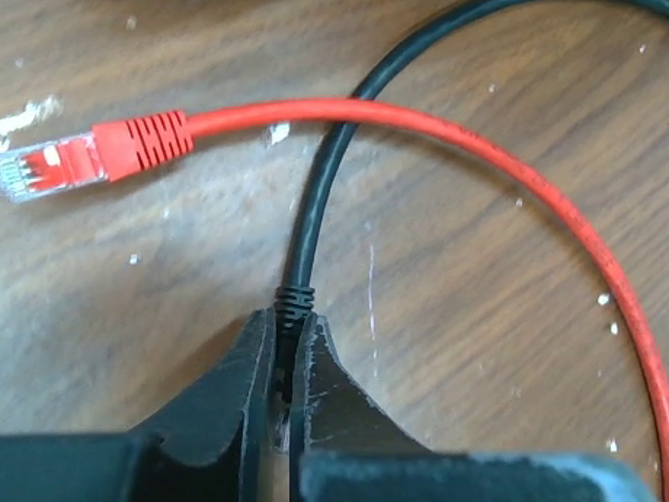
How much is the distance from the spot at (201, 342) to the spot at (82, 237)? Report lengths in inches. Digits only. 1.6
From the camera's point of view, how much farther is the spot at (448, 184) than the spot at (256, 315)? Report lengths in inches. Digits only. 1.3
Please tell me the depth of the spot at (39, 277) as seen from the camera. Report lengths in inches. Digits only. 5.6
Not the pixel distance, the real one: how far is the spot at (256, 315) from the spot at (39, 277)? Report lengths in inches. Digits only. 2.2
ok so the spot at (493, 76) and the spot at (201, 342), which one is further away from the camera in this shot spot at (493, 76)
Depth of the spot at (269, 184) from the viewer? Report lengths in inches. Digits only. 6.3
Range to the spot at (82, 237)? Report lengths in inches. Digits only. 5.7
